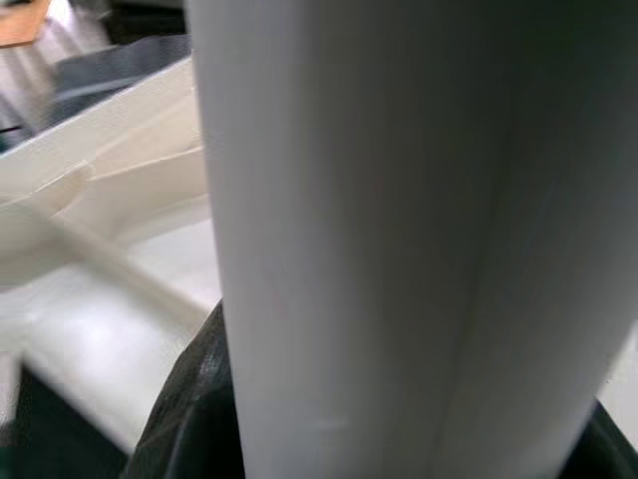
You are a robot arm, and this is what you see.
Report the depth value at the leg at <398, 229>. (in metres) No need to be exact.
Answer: about 0.05 m
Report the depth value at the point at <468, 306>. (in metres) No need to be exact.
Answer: about 0.05 m
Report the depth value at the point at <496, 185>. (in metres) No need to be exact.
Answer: about 0.05 m
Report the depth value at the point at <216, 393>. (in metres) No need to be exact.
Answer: about 0.06 m
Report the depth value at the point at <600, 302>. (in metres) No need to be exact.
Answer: about 0.07 m
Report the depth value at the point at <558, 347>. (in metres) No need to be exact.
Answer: about 0.06 m
